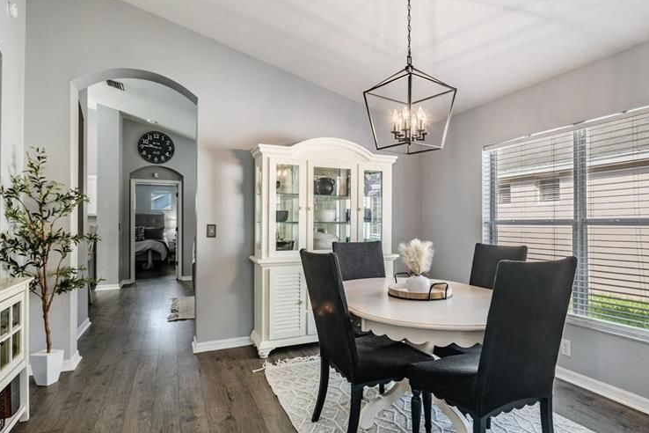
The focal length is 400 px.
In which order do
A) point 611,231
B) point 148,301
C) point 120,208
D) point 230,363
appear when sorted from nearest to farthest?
point 611,231, point 230,363, point 148,301, point 120,208

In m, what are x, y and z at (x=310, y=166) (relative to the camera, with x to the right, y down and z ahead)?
(-0.11, -0.47, 3.79)

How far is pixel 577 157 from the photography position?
2819mm

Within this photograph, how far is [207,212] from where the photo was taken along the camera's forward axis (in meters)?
3.84

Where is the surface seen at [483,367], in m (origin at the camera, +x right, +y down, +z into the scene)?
(0.65, 0.62, 1.59)

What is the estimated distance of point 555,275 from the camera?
62.9 inches

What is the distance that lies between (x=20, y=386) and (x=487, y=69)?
12.5 ft

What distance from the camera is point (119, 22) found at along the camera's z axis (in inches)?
144

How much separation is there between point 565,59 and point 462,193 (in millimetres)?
1566

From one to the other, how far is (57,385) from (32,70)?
246cm

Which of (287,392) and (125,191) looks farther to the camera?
(125,191)

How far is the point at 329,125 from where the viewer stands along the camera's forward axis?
4277 mm

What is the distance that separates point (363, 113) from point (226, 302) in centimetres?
244

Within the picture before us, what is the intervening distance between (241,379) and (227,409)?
484mm

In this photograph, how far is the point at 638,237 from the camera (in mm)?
2437

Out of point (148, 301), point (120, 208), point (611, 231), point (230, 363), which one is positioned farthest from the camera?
point (120, 208)

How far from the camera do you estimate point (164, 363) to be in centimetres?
359

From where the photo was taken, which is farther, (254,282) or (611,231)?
(254,282)

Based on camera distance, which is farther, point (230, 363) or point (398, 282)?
point (230, 363)

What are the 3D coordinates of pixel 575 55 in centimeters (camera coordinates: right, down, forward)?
(175, -112, 262)

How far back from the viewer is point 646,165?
2.38 metres

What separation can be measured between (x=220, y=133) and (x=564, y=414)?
352cm

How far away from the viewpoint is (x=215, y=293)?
3879mm
